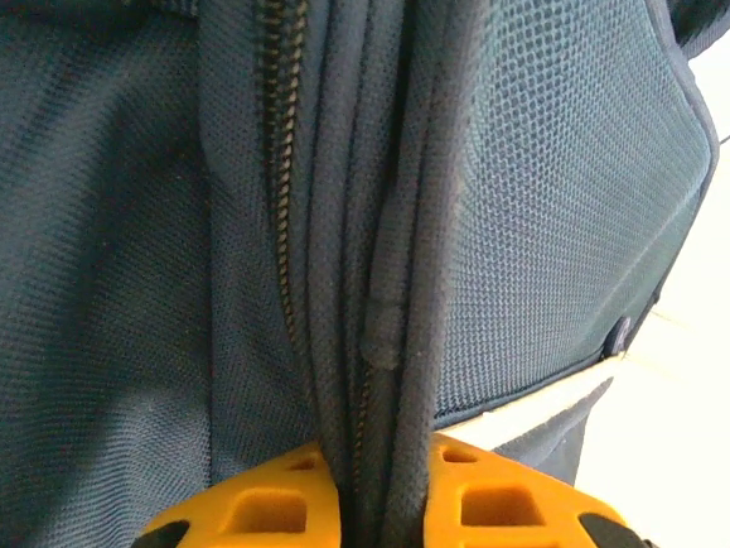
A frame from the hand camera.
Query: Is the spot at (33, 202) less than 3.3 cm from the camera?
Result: no
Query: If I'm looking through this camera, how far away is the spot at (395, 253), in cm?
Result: Estimated at 6.9 cm.
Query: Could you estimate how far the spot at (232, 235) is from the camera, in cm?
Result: The spot at (232, 235) sits about 8.5 cm away.
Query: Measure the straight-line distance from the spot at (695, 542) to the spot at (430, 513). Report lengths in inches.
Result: Looks like 32.4 in.
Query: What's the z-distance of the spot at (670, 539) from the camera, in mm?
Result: Looks like 683 mm.
